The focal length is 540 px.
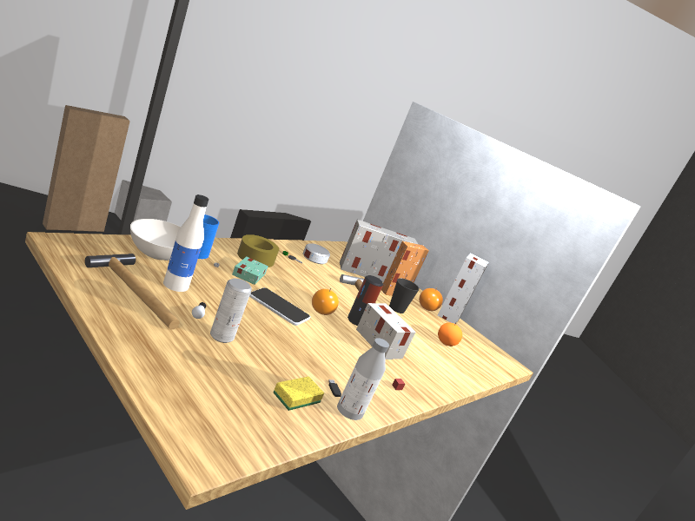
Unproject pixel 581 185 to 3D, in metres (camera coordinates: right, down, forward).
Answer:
(0.656, -0.210, 1.526)

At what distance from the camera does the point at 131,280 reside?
120.3cm

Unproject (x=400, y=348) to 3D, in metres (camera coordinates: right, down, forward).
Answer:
(0.132, 0.221, 1.367)

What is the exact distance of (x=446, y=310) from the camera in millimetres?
1728

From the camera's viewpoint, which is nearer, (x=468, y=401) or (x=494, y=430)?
(x=468, y=401)

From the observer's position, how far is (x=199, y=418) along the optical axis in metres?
0.932

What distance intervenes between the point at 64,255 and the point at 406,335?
0.820 metres

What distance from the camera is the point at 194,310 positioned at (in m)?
1.193

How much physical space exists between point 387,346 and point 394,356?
33.5 centimetres

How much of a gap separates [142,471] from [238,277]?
92.2 cm

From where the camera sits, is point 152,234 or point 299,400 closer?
point 299,400

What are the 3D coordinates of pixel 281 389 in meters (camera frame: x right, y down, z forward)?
(-0.128, 0.249, 1.054)

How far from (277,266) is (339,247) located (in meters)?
0.402

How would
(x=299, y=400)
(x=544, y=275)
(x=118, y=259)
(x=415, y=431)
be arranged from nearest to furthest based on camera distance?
(x=299, y=400), (x=118, y=259), (x=544, y=275), (x=415, y=431)

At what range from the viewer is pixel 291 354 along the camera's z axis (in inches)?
48.00

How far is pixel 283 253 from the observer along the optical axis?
1.716 metres

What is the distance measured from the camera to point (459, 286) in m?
1.696

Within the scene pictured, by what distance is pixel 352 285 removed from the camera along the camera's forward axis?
1.705 metres

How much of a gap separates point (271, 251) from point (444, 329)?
1.783 feet

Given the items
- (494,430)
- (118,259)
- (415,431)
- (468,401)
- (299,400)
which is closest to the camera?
(299,400)

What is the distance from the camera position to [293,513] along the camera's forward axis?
1.979 meters

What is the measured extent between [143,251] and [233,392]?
0.508 meters

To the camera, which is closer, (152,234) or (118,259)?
(118,259)
